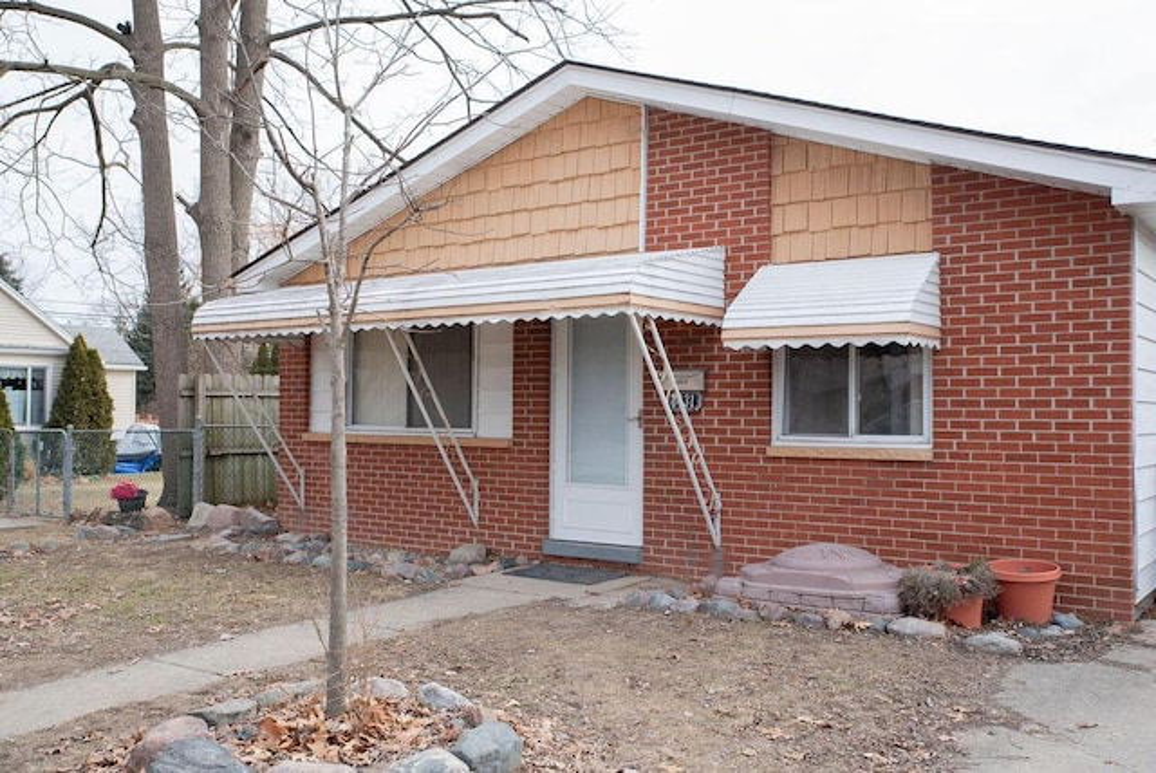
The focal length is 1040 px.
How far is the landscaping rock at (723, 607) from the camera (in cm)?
747.9
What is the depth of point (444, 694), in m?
4.947
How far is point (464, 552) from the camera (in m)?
9.891
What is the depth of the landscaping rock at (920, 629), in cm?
674.6
